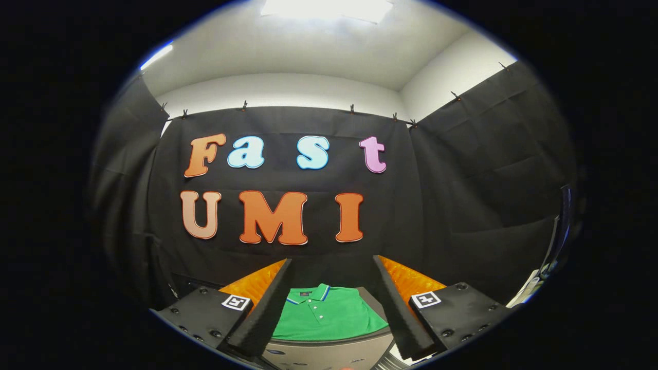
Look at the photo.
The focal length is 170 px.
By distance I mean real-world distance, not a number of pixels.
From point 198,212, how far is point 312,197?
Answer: 75.5 cm.
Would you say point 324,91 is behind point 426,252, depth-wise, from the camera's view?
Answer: Yes.
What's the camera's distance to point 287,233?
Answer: 86.8 cm.
